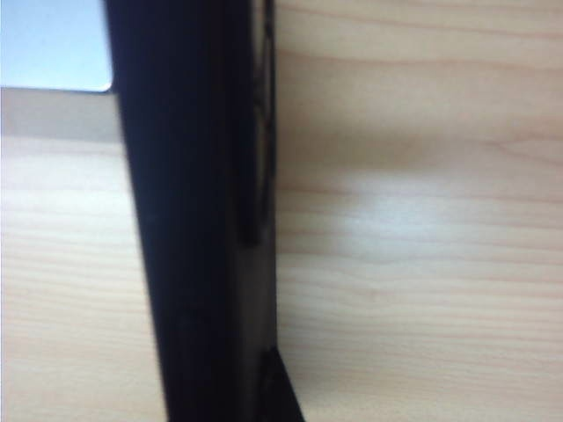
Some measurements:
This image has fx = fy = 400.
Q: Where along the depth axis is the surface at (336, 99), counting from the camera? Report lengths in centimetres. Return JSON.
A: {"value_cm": 11.9}
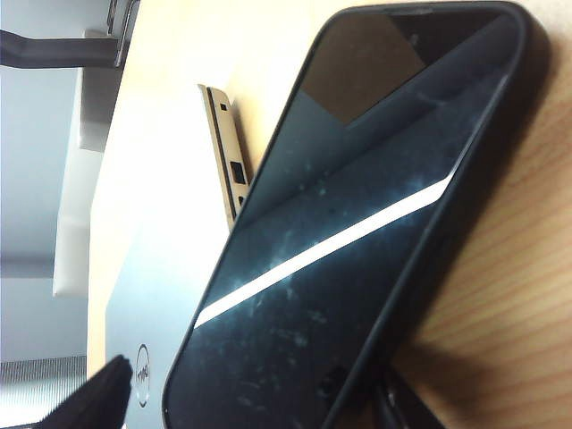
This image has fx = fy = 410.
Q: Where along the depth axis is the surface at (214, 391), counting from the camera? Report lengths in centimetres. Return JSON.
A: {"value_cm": 13.7}
